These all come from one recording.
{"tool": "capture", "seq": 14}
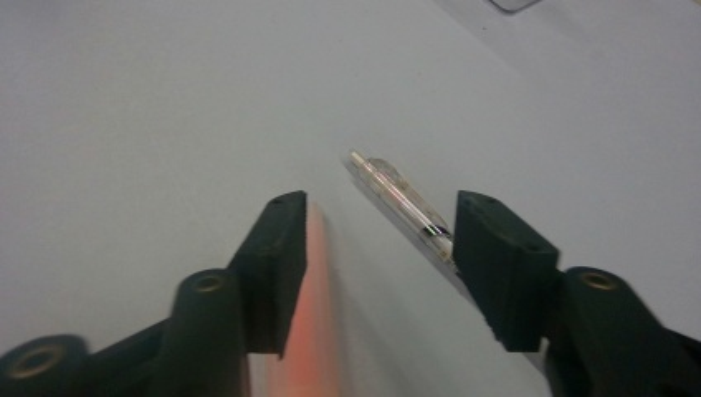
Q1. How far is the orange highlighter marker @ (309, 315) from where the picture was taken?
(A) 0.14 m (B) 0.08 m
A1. (A) 0.14 m

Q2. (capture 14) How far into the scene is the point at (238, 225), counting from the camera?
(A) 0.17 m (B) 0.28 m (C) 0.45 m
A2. (A) 0.17 m

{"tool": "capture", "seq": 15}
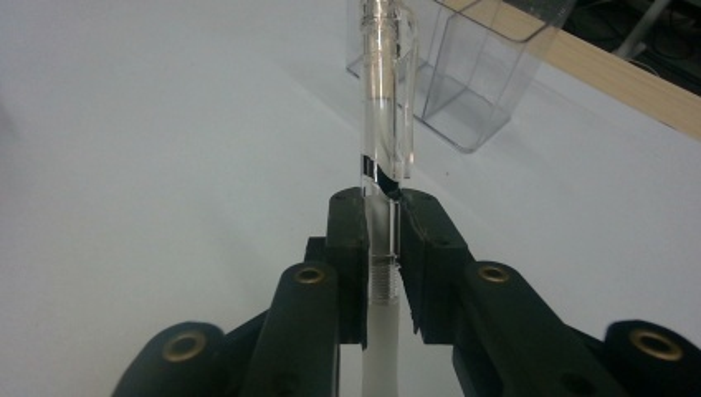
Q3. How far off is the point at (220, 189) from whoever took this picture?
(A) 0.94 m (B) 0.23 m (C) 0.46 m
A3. (B) 0.23 m

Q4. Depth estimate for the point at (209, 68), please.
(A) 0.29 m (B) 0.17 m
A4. (A) 0.29 m

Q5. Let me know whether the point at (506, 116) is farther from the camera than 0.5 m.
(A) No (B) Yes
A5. (A) No

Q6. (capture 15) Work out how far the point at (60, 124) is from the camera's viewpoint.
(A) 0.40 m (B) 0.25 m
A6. (B) 0.25 m

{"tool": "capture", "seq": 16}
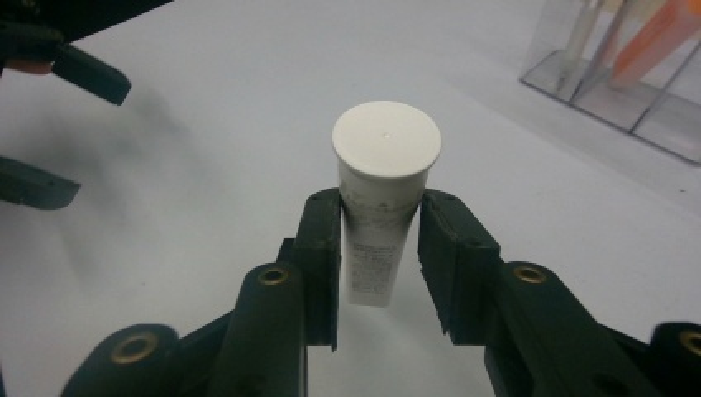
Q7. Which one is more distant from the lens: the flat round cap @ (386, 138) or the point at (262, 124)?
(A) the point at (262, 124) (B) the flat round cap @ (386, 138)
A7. (A) the point at (262, 124)

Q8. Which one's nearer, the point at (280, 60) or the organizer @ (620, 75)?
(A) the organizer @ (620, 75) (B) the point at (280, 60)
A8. (A) the organizer @ (620, 75)

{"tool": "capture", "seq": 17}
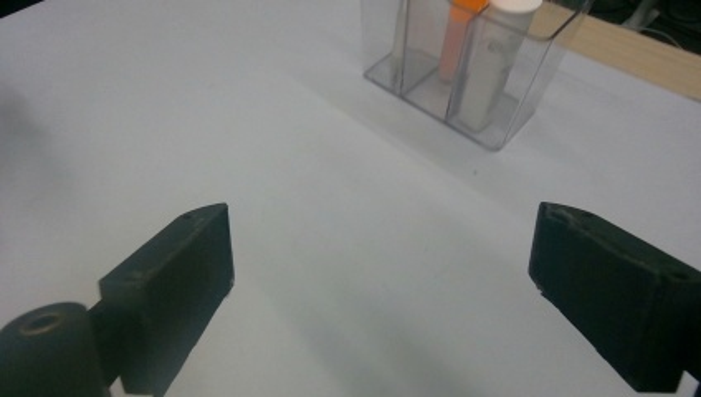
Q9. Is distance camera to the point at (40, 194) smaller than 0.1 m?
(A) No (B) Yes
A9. (A) No

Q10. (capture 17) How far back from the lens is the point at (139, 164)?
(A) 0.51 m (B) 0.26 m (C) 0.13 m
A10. (B) 0.26 m

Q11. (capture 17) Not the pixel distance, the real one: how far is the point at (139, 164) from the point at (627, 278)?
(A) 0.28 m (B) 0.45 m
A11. (A) 0.28 m

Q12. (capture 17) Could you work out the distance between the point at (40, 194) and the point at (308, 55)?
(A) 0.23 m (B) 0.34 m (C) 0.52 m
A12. (A) 0.23 m

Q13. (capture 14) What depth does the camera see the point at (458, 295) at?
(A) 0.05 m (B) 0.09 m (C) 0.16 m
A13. (C) 0.16 m

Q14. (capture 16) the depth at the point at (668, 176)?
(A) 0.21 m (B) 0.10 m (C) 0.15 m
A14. (A) 0.21 m

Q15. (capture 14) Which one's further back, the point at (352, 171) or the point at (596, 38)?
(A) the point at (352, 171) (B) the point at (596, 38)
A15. (B) the point at (596, 38)

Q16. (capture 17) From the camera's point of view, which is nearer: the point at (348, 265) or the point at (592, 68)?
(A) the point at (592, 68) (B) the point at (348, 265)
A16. (B) the point at (348, 265)

